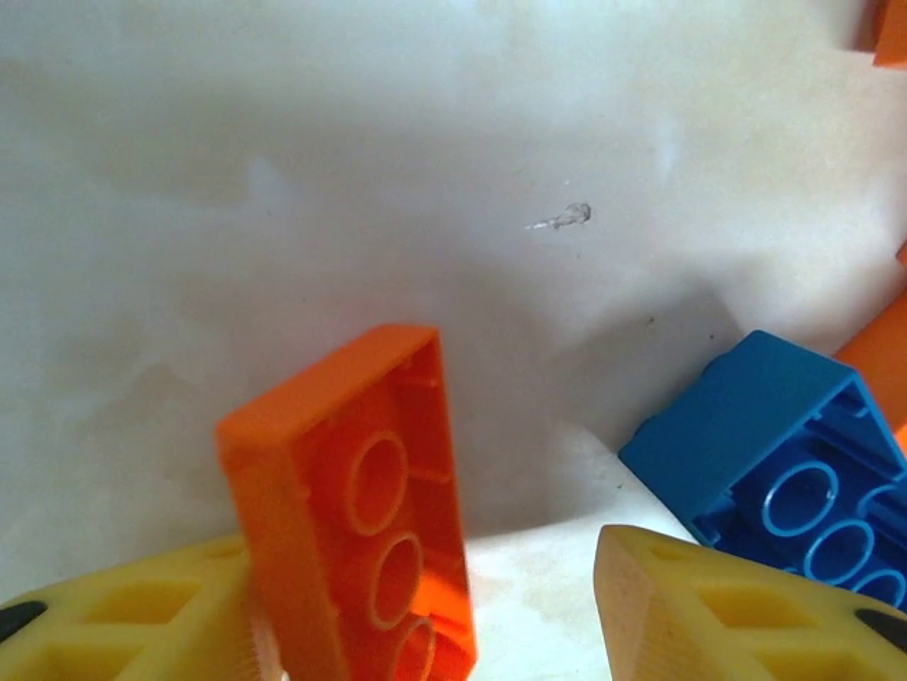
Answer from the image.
Operator: A tight bounding box around the orange-red brick located at (355, 497) must grow to also include the blue brick located at (780, 470). Which side edge has to be pushed outward, the left or right one?
Robot: right
Operator: In which direction, rightward or leftward from the camera, would a sideways sweep of the blue brick located at (780, 470) bring it into contact with the orange-red brick located at (355, 497)?
Robot: leftward
